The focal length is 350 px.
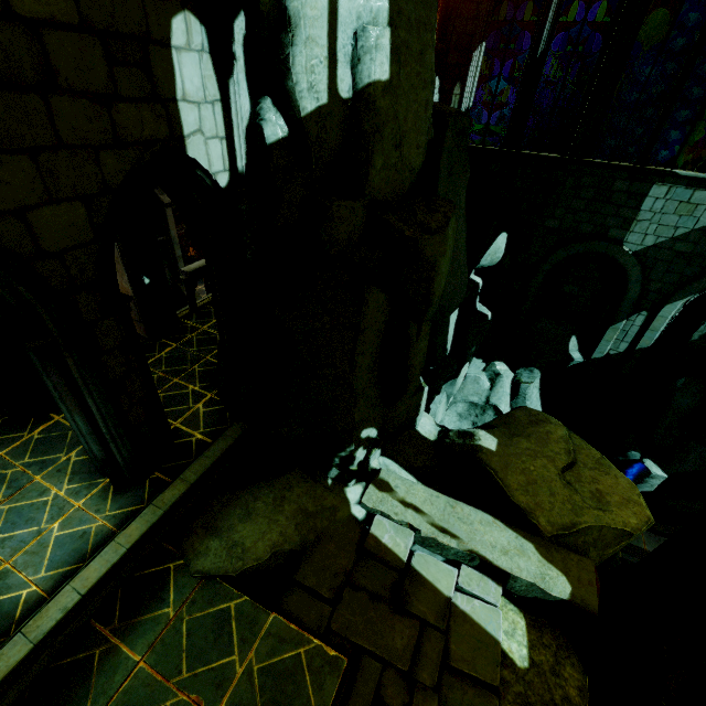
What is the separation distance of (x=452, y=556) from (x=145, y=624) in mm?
4492

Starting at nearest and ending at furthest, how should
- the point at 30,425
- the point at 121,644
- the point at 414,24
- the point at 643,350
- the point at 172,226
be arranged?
the point at 121,644
the point at 414,24
the point at 30,425
the point at 643,350
the point at 172,226

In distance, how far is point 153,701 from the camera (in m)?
4.06

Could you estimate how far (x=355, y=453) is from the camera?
639 centimetres

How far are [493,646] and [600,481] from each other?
12.0 ft

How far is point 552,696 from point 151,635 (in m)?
5.22

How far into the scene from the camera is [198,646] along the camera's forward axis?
4.49 metres

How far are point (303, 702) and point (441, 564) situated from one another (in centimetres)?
252

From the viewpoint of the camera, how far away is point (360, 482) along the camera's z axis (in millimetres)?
6531

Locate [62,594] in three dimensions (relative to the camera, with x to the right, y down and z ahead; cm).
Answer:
(-367, 304, 445)

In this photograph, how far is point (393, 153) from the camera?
578 centimetres

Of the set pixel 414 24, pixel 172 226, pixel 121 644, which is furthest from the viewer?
pixel 172 226

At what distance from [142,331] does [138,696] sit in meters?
7.27

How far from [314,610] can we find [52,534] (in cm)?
397

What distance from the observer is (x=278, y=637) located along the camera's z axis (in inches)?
182

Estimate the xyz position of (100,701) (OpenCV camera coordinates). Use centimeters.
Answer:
(-287, 396, 402)

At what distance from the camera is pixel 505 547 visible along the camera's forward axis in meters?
5.66

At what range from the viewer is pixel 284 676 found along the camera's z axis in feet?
14.1

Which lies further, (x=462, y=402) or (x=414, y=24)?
(x=462, y=402)

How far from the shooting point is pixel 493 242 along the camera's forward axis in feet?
47.0

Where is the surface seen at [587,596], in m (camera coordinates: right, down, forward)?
(3.44, 3.57, 5.18)

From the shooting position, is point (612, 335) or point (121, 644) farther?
point (612, 335)

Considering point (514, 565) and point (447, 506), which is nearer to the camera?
point (514, 565)
